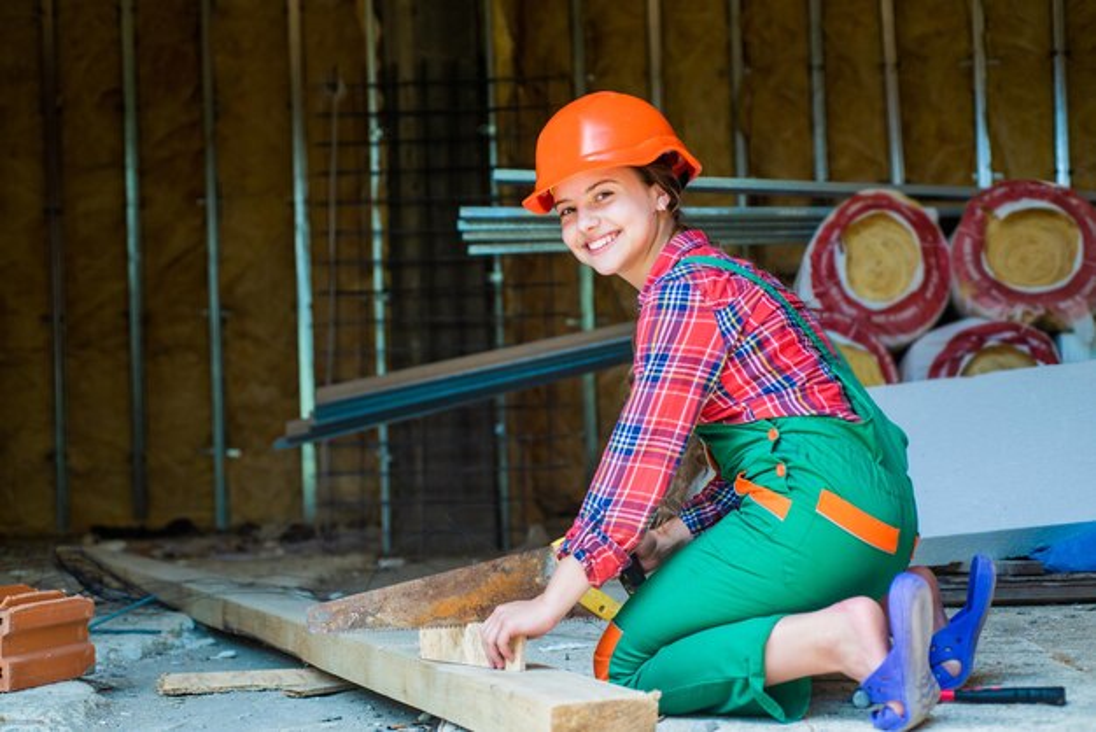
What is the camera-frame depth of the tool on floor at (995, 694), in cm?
233.5
